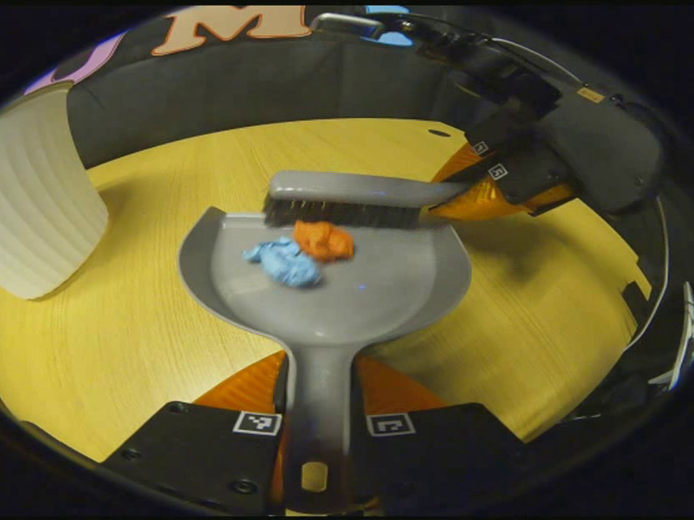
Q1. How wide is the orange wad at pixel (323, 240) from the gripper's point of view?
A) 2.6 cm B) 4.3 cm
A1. B

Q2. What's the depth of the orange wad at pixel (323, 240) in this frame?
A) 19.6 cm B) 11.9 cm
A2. A

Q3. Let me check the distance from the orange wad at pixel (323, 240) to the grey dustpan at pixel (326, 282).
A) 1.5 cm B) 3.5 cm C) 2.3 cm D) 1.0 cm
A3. B

